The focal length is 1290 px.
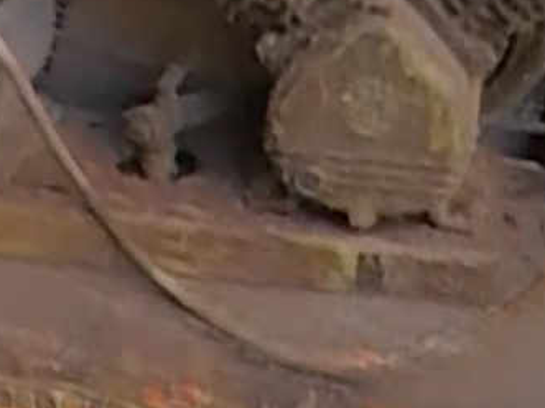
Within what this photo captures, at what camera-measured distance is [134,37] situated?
1114 mm

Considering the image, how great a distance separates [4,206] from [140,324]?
139 millimetres

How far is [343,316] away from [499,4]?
0.270 m

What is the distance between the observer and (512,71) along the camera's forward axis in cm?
105.4

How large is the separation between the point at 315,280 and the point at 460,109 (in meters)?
0.177

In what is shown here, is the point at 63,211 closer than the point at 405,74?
No

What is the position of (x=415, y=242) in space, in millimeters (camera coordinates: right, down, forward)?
(110, 30, 979)

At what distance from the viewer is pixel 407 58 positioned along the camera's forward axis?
0.874m

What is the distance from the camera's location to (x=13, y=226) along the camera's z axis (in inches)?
39.96

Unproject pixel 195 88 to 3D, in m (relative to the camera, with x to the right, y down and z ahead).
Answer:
(-0.059, -0.090, 1.008)

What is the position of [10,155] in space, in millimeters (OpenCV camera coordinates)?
(-198, -37, 1001)

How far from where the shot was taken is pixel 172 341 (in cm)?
101.6

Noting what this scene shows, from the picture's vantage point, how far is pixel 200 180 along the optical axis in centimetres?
101.4

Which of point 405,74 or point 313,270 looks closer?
point 405,74

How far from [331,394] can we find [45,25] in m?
0.373

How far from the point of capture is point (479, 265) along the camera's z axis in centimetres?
99.5

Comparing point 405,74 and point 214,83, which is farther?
point 214,83

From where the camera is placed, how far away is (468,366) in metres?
1.013

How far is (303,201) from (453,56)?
0.521ft

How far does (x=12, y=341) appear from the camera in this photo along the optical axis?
40.28 inches

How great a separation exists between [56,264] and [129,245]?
6.2 centimetres
